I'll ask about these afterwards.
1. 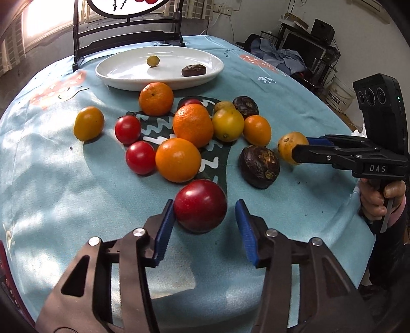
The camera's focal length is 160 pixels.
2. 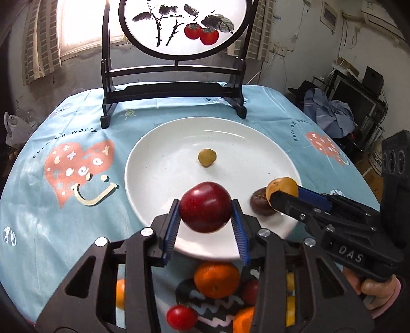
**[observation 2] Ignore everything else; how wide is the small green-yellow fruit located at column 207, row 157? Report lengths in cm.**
2.8 centimeters

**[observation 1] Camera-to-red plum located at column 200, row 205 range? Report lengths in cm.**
9.9 centimeters

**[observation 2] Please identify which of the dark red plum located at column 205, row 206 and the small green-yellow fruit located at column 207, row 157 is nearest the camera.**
the dark red plum

